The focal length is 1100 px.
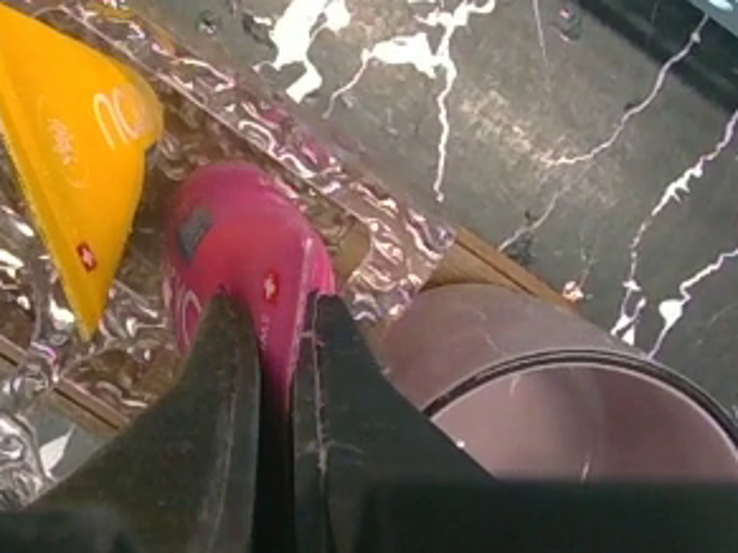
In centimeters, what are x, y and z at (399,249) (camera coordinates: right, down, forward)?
(0.6, -0.5, 21.2)

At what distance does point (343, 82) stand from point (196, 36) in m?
0.115

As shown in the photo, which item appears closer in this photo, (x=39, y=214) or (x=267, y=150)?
(x=39, y=214)

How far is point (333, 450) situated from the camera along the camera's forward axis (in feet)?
0.300

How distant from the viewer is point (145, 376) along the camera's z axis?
0.210 meters

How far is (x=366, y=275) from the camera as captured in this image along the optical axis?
0.693ft

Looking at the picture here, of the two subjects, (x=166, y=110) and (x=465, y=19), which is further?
(x=465, y=19)

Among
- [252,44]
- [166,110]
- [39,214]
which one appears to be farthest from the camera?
[252,44]

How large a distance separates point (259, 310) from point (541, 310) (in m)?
0.123

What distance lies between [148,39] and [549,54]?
0.517 feet

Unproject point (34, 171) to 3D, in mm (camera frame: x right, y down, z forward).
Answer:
(-41, -13, 133)

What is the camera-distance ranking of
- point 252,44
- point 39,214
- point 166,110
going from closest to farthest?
point 39,214
point 166,110
point 252,44

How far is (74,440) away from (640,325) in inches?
7.55

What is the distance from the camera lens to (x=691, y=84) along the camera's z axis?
33.1 centimetres

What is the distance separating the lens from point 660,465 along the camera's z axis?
250mm

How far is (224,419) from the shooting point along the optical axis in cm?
9.8

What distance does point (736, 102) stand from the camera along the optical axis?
0.335 metres

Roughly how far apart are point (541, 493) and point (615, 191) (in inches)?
12.10

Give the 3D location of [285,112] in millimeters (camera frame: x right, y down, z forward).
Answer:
(-16, -31, 205)

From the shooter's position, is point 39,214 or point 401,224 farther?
point 401,224

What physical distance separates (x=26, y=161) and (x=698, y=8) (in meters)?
0.240

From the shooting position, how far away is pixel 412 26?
0.313 m

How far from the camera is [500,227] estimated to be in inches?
12.92
